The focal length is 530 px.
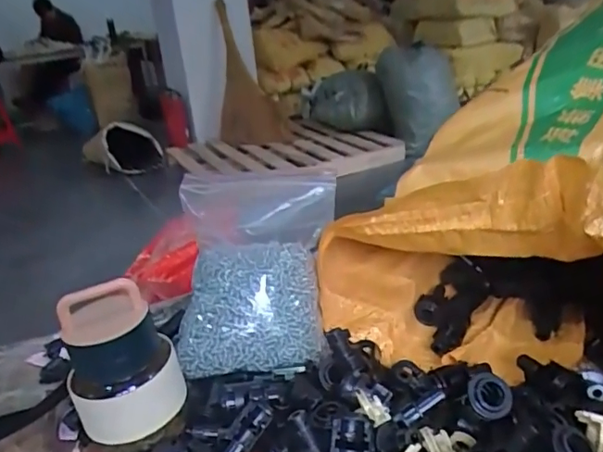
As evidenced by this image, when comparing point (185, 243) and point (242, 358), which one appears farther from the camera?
point (185, 243)

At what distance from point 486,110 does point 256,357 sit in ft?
1.330

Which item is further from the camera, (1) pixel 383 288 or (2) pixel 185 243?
(2) pixel 185 243

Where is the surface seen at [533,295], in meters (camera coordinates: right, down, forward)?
(0.235, 0.070, 0.531)

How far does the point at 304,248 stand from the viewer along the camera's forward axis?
1.594 ft

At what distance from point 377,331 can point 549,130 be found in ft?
0.922

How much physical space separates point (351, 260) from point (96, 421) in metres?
0.295

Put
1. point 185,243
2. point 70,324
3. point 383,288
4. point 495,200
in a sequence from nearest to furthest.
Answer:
point 70,324
point 495,200
point 383,288
point 185,243

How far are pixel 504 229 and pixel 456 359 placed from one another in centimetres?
11.7

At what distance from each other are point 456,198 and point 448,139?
0.762 ft

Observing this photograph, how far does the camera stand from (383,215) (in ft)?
1.522

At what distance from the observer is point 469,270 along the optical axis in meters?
0.572

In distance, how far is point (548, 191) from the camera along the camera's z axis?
1.265 feet

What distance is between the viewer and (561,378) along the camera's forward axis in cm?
38.3

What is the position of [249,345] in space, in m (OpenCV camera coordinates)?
(-0.043, 0.101, 0.443)

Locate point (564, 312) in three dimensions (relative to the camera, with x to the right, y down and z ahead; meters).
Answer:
(0.250, 0.082, 0.498)

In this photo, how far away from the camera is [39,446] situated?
0.405 m

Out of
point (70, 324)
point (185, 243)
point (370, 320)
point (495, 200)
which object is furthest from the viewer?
point (185, 243)

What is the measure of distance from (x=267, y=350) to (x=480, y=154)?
0.318 meters

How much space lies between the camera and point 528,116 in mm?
582

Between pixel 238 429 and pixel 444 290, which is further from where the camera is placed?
pixel 444 290

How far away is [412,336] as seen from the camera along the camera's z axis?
50.6 cm

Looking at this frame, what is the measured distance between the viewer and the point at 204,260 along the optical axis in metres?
0.482
